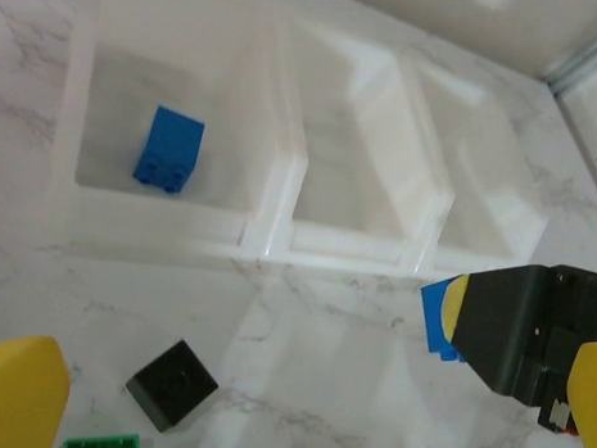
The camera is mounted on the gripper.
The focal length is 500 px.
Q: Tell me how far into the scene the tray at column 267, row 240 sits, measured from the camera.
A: ~30.6 centimeters
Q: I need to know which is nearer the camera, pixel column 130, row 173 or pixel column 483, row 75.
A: pixel column 130, row 173
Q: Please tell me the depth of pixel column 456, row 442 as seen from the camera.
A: ~35.4 centimeters
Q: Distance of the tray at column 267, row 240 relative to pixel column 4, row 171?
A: ~15.4 centimeters
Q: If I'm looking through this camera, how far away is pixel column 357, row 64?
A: ~40.3 centimeters
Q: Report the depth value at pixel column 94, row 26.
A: ~26.6 centimeters
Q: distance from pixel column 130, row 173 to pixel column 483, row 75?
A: ~51.8 centimeters
